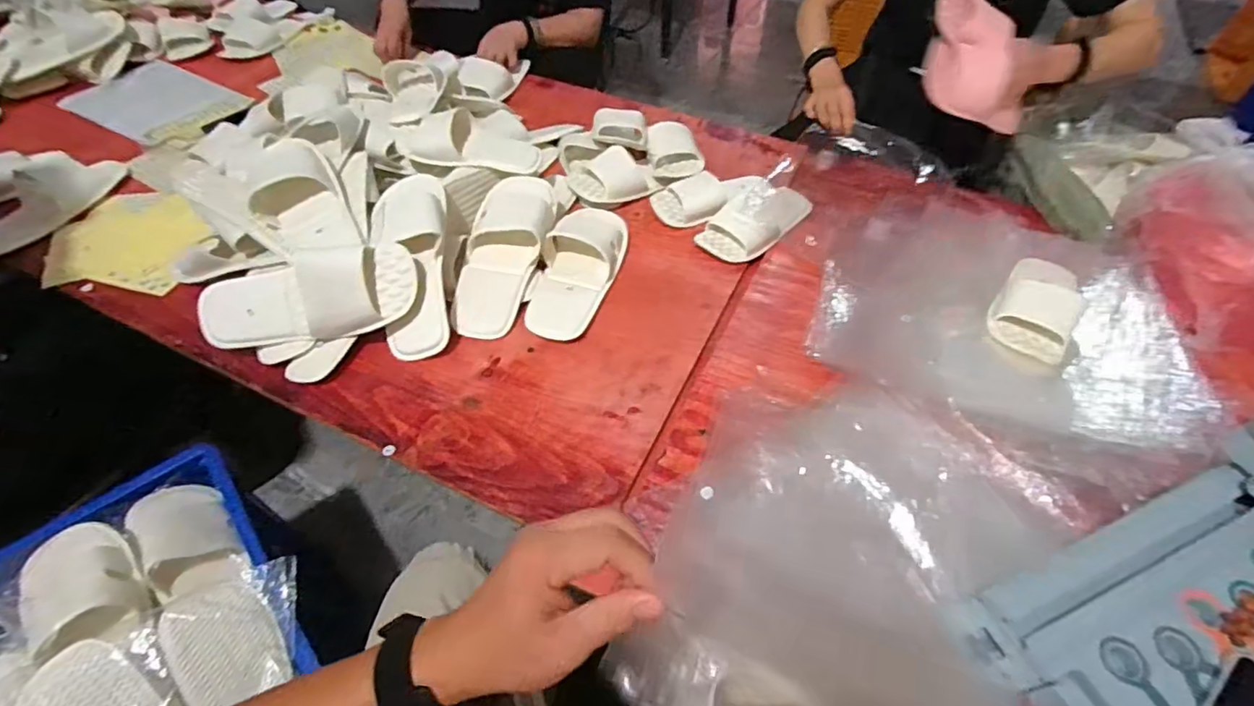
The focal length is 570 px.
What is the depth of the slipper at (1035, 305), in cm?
80.4
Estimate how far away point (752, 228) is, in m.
0.902
